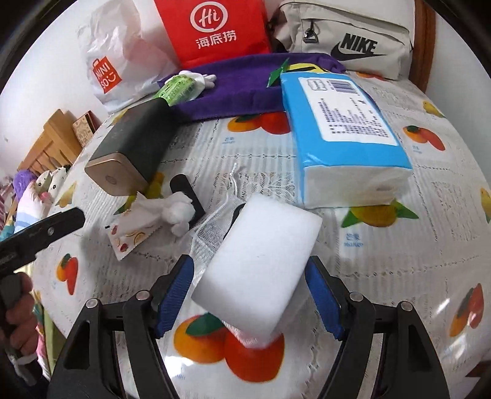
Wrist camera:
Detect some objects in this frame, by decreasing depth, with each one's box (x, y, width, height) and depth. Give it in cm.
1. purple cloth: [172, 53, 174, 69]; 28.0 cm
2. crumpled white tissue: [115, 192, 80, 46]; 14.4 cm
3. blue tissue pack: [280, 72, 132, 137]; 10.6 cm

